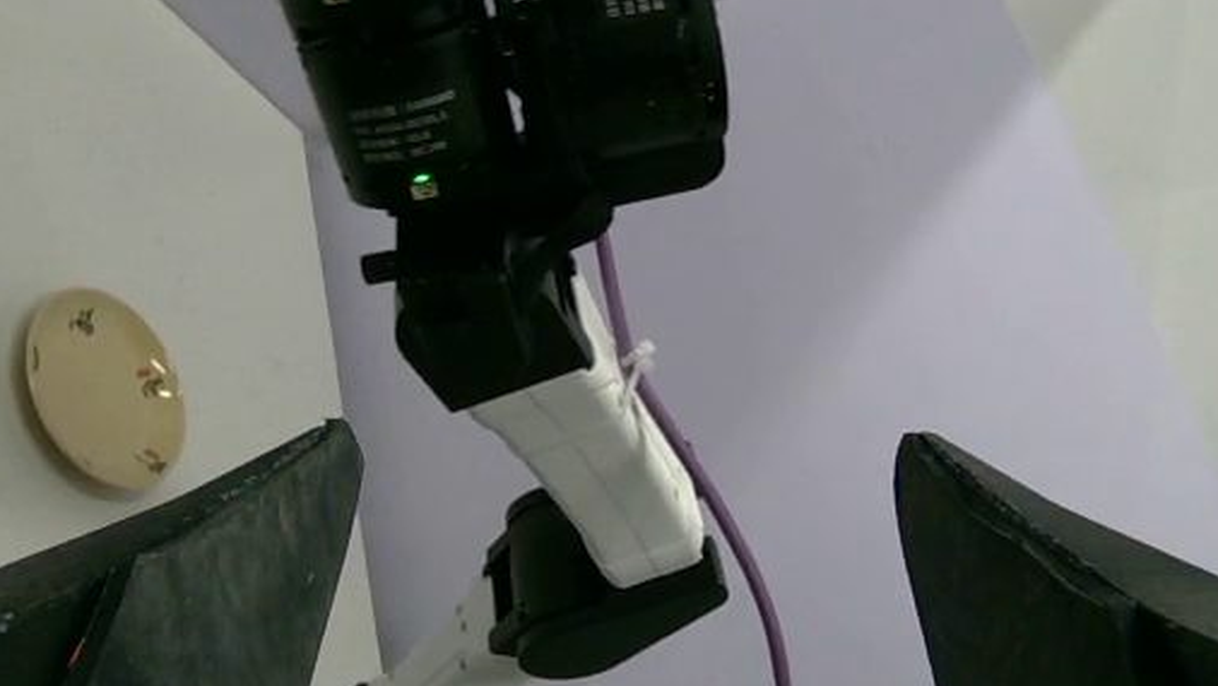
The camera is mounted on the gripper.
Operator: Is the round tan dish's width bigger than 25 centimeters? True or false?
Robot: false
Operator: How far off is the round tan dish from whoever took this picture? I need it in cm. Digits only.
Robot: 68.2
